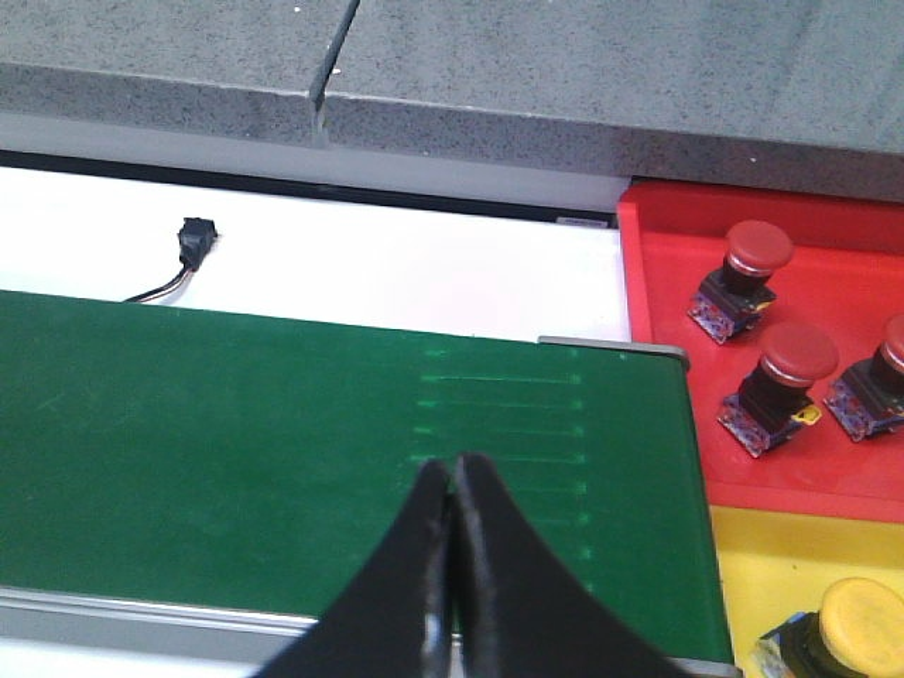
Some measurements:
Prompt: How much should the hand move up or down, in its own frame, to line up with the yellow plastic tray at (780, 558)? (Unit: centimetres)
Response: You'd move 17.0 centimetres down.

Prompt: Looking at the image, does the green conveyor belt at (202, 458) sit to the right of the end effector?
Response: Nope.

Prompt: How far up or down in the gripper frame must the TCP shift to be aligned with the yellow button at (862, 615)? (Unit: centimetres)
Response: It's 13.0 centimetres down.

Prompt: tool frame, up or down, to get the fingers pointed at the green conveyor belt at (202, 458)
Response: Move the gripper down.

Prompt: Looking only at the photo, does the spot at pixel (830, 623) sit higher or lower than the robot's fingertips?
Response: The spot at pixel (830, 623) is lower in the photo.

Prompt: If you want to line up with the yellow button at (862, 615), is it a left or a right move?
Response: Right, that's it.

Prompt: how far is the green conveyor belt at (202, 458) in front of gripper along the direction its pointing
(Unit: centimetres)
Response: It's 17.1 centimetres.

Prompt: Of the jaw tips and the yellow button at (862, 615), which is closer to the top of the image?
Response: The jaw tips are nearer the top of the image than the yellow button at (862, 615).

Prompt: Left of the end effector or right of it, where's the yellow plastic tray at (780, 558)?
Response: right

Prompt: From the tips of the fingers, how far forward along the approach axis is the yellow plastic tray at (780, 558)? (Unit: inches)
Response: 7.9 inches forward.

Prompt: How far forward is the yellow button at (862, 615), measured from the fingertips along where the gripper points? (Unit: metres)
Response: The yellow button at (862, 615): 0.118 metres.

